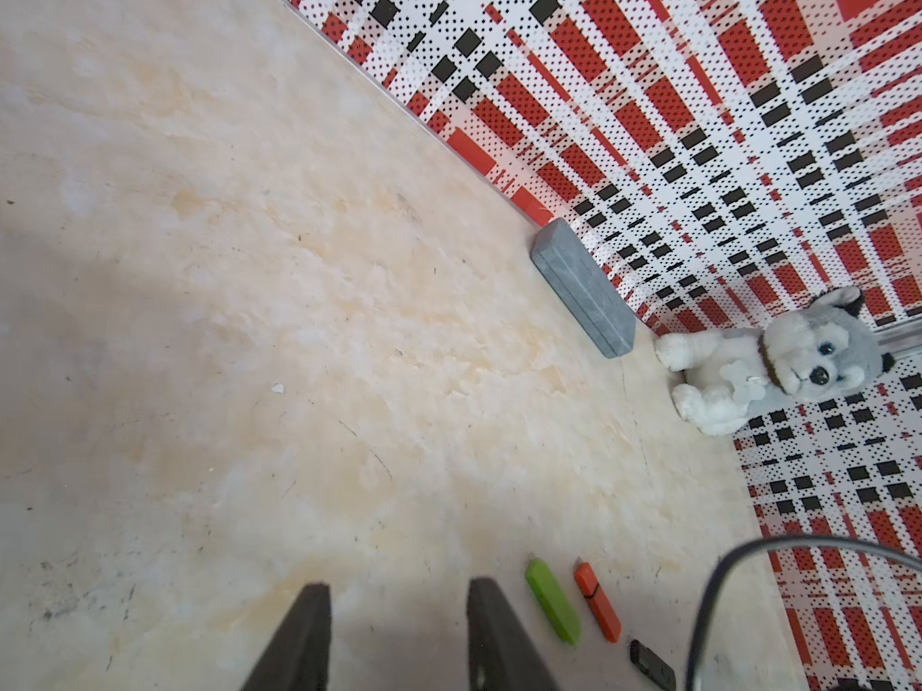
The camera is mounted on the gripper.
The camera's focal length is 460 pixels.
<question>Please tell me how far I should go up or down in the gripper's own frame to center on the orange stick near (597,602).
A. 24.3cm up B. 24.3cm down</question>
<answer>B</answer>
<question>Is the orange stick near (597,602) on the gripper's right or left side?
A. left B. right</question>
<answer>B</answer>
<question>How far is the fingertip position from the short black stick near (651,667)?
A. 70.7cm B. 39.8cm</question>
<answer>B</answer>
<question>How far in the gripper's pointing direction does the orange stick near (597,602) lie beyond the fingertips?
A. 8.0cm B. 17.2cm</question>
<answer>B</answer>
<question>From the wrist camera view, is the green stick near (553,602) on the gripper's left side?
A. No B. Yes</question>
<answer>A</answer>
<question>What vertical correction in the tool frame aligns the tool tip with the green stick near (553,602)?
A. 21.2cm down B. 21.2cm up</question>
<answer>A</answer>
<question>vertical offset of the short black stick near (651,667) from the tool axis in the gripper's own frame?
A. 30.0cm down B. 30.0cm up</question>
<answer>A</answer>
